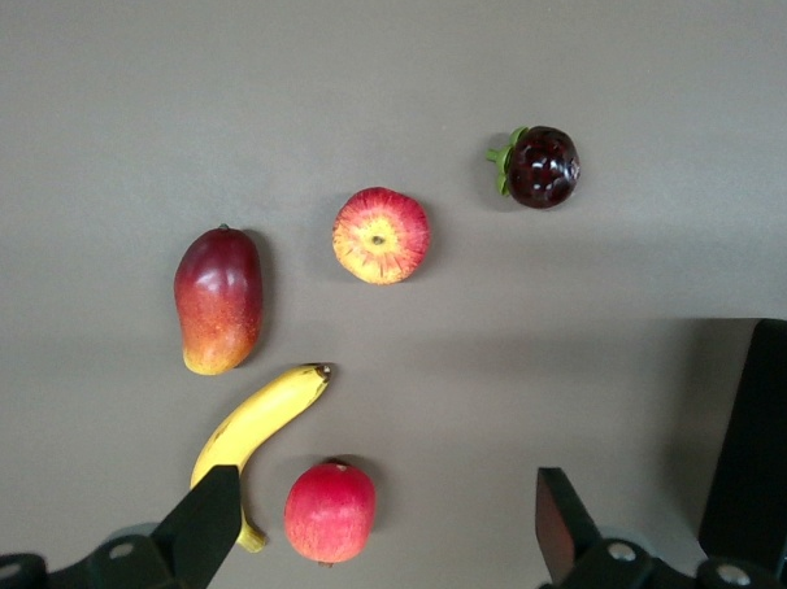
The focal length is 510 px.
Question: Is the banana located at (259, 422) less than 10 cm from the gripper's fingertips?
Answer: Nope.

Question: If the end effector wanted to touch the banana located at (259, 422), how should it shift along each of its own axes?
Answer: Left 12.4 cm; down 5.8 cm; forward 24.9 cm.

